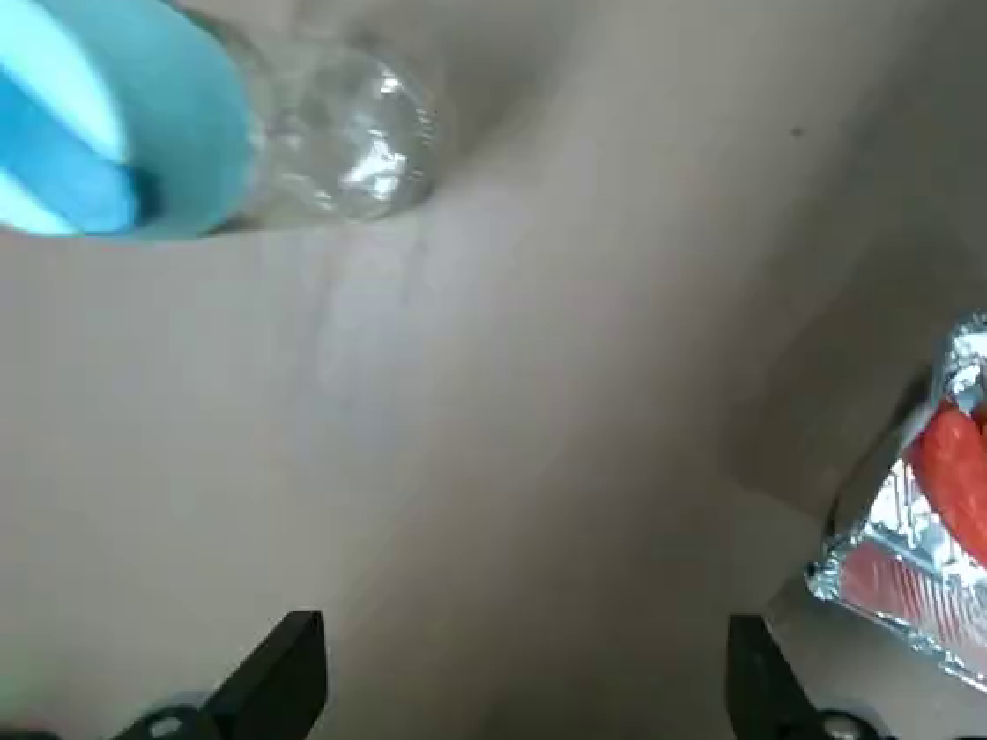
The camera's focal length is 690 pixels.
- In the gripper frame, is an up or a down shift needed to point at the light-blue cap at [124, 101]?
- Up
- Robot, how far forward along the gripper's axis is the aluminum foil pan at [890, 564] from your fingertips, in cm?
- 21.8 cm
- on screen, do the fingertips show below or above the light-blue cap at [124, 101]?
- Below
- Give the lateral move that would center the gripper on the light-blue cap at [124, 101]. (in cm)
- 9.6 cm left
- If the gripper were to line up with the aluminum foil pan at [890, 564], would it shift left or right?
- Right
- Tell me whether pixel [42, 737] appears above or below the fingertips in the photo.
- Below
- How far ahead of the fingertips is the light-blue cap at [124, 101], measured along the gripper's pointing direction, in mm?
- 17 mm
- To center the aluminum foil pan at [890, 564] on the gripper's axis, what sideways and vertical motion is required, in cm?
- 18.4 cm right / 6.7 cm down
